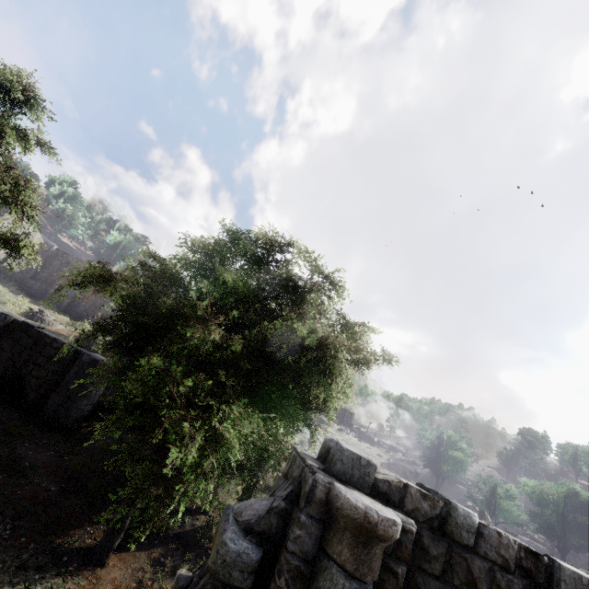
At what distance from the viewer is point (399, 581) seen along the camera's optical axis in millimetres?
3041

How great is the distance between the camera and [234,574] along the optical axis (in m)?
2.98

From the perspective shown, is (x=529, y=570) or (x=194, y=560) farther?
(x=194, y=560)

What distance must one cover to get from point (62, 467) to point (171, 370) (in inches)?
398

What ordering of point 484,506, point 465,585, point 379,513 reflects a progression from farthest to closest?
1. point 484,506
2. point 465,585
3. point 379,513

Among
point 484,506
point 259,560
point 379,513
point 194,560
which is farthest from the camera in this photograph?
point 484,506

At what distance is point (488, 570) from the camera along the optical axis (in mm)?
3469

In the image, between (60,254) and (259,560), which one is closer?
(259,560)

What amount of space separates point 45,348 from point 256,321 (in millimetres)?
11079

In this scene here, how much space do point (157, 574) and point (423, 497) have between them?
903 cm

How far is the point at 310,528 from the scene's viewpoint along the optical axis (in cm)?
303

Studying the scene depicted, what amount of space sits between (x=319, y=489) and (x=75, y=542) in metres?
9.40

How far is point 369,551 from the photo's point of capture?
2.83m

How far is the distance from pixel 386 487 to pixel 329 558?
104 centimetres

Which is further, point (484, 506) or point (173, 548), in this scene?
point (484, 506)

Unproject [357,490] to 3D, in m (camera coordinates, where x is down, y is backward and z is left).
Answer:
(2.26, -3.40, -0.73)

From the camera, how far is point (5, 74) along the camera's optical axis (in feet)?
35.3

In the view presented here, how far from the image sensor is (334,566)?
281 cm

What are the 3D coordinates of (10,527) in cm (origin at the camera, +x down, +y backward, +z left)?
(611, -772, 744)

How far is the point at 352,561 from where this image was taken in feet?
9.10

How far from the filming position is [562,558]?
39.2 m

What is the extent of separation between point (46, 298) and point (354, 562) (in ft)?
132

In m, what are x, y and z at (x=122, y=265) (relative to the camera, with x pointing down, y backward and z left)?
(-5.97, -60.62, 35.33)
